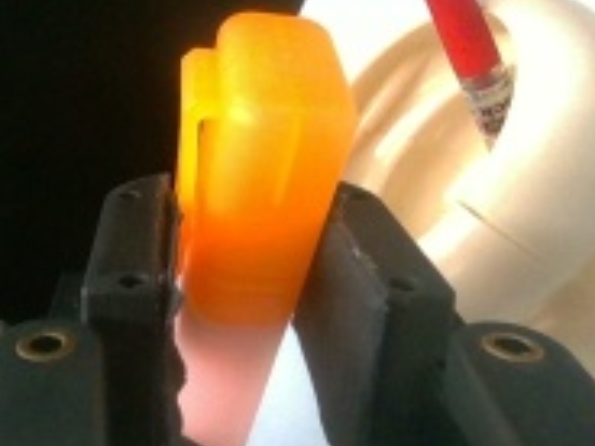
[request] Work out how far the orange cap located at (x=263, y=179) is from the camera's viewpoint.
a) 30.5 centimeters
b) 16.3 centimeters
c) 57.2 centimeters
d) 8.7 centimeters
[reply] d)
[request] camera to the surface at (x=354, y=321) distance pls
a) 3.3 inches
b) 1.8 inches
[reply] a)
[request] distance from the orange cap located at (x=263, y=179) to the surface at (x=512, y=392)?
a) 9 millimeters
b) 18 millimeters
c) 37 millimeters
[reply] c)
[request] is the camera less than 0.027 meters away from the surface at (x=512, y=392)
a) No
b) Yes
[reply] a)
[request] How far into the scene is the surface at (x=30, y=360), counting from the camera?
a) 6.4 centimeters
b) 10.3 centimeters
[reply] a)
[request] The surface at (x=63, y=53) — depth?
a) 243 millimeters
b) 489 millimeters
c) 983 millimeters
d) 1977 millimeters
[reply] c)
